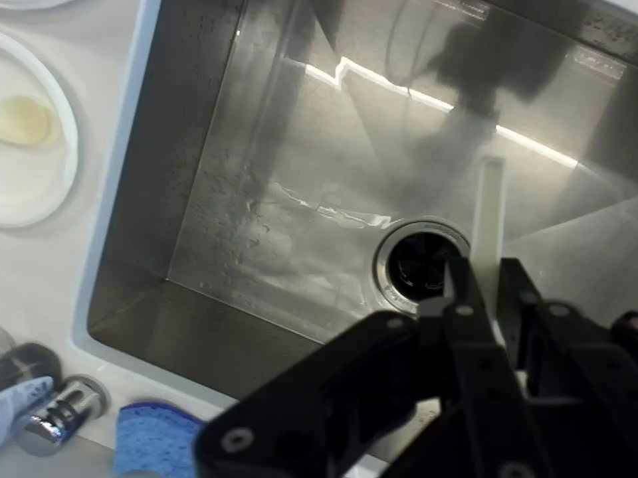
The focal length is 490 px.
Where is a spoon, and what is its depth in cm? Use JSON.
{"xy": [19, 121], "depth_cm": 37.4}
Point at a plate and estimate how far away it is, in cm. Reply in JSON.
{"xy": [30, 198], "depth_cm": 39.4}
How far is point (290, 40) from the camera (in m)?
0.508
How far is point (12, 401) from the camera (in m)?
0.387
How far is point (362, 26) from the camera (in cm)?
49.7
